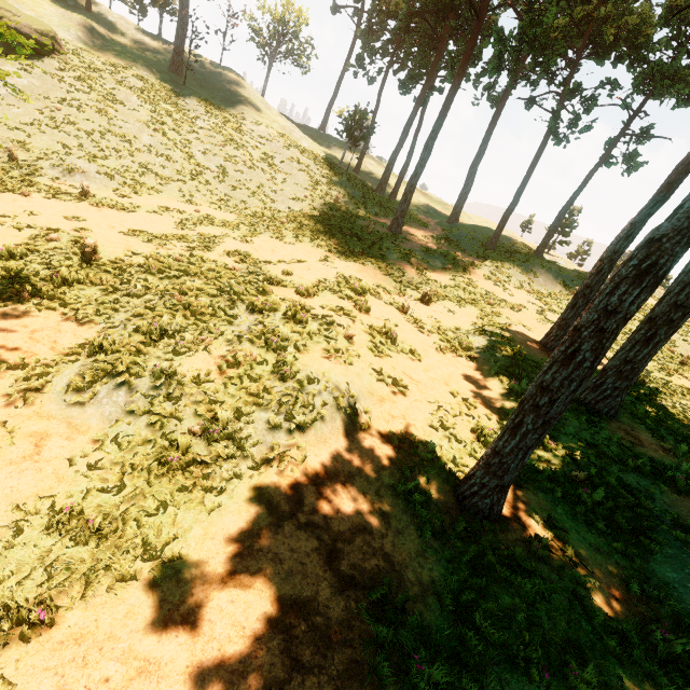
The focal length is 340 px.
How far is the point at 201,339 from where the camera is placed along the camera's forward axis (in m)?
8.70

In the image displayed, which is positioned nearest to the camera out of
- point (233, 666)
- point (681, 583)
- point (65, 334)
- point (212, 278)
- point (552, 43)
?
point (233, 666)

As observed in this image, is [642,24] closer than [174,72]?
Yes

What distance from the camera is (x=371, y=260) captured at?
1877 cm

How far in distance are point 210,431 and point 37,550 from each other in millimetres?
2531

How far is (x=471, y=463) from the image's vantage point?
7.64 meters

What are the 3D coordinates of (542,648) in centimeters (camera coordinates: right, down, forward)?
(254, 390, 444)

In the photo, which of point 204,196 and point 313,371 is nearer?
point 313,371

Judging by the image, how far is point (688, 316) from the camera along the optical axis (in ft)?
29.5

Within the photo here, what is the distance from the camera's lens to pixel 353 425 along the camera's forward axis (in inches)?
291

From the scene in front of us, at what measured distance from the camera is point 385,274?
57.3 feet

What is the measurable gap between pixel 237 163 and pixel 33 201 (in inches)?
542

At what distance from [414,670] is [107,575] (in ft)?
12.4

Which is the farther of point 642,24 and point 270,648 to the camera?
point 642,24

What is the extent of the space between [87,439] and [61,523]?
1.76 metres

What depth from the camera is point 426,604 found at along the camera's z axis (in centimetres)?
475

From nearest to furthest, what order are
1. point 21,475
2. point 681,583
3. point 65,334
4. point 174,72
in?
1. point 21,475
2. point 681,583
3. point 65,334
4. point 174,72

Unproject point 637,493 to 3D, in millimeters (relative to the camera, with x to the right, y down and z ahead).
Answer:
(6191, 3135, 7297)

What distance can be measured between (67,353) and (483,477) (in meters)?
9.43

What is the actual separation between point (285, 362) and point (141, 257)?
8444 millimetres

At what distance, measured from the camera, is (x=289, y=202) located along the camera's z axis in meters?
25.8

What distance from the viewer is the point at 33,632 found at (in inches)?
139

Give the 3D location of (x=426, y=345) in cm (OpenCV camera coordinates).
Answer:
(290, 2, 1230)
